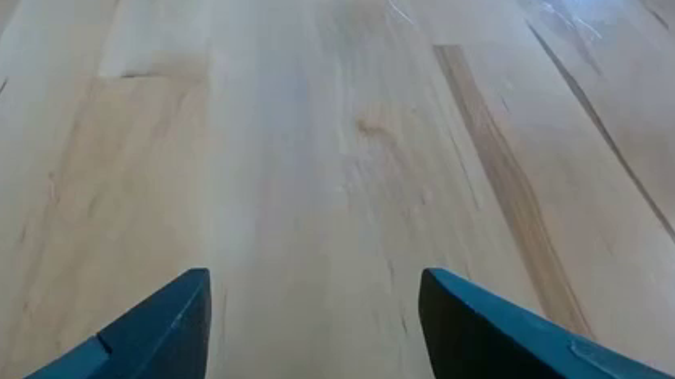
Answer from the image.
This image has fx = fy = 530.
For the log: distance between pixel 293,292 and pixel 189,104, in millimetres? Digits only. 87
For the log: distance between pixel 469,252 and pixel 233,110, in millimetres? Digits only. 93
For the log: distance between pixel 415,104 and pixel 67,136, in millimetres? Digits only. 121
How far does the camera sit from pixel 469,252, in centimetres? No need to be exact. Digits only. 15
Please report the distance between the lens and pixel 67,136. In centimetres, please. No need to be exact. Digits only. 17
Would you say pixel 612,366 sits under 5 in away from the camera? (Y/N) Y
